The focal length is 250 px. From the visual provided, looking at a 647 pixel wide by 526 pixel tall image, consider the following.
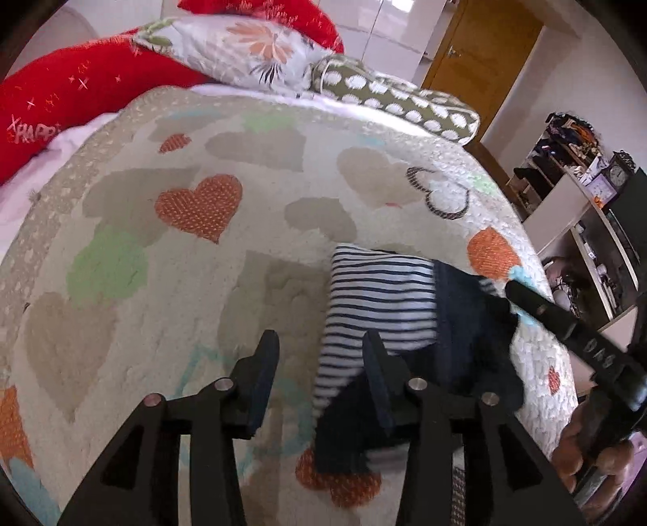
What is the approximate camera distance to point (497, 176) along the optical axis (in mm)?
1911

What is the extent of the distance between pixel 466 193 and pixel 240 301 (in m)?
0.364

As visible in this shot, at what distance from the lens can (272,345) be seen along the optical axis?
0.102 m

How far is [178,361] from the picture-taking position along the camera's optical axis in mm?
138

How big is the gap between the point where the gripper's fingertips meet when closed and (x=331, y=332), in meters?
0.023

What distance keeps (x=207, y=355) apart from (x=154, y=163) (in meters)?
0.239

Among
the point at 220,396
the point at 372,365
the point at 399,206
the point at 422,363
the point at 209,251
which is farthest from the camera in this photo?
the point at 399,206

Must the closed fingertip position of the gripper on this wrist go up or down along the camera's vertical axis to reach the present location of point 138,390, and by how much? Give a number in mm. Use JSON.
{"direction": "down", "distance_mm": 44}

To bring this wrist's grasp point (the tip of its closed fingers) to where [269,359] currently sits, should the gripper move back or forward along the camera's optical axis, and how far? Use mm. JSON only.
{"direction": "back", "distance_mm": 37}

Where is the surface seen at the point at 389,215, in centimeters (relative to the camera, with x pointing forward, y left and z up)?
(26.3, -7.5, 6.2)

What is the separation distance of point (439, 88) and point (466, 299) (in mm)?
2786

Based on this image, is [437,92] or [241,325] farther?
[437,92]

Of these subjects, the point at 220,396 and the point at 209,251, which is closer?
the point at 220,396

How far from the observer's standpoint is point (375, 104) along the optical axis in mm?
445

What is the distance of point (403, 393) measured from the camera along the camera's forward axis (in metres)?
0.073

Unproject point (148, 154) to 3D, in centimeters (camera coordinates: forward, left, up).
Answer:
(23.5, 22.1, 15.0)

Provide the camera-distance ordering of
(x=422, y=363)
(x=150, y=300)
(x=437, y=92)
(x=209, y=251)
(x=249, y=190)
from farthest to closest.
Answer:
1. (x=437, y=92)
2. (x=249, y=190)
3. (x=209, y=251)
4. (x=150, y=300)
5. (x=422, y=363)

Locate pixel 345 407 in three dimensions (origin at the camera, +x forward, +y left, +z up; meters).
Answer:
(0.126, -0.014, -0.077)

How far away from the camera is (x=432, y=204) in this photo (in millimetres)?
296

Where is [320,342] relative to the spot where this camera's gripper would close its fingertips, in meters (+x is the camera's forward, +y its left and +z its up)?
(0.039, 0.000, -0.015)

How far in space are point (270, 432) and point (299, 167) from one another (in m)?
0.262

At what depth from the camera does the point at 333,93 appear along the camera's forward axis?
43.4 centimetres

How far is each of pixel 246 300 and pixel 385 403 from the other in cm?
12.9

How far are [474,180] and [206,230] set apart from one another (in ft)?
1.514

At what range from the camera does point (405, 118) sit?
1.527 ft

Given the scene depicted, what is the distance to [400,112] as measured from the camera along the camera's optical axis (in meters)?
0.453

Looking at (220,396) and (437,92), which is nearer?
(220,396)
